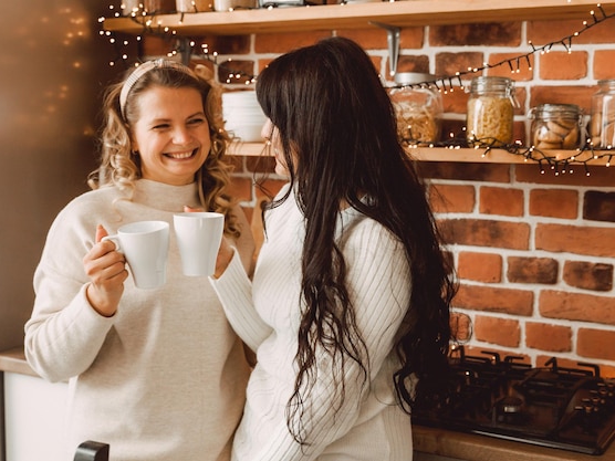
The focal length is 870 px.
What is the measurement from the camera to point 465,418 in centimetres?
171

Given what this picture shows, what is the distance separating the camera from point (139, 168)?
6.04 feet

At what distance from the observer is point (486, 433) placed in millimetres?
1654

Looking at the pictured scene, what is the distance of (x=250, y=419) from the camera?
1659mm

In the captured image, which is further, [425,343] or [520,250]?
[520,250]

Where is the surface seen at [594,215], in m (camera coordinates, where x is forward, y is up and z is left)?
(2.09, 0.04, -0.69)

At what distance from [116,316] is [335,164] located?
55 cm

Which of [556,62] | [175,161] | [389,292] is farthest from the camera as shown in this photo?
[556,62]

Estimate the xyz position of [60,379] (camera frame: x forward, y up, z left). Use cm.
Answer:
(169, -29, 48)

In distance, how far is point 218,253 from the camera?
1637 mm

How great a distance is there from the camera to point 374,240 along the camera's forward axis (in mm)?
1424

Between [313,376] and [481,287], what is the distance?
93cm

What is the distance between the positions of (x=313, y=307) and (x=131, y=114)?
642 mm

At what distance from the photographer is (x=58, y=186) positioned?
2.32 m

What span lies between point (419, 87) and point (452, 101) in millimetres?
154

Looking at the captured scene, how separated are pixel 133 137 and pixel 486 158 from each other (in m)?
0.78

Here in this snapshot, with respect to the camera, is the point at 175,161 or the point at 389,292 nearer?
the point at 389,292

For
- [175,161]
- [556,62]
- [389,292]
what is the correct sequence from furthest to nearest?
[556,62] → [175,161] → [389,292]

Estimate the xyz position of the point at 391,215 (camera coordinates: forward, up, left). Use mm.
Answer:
(1446, 26, -138)

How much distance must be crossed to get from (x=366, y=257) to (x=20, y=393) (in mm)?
1144

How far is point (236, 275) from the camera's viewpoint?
1.65 m

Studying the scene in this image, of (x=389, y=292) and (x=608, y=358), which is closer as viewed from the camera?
(x=389, y=292)

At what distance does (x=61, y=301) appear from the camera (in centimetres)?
169
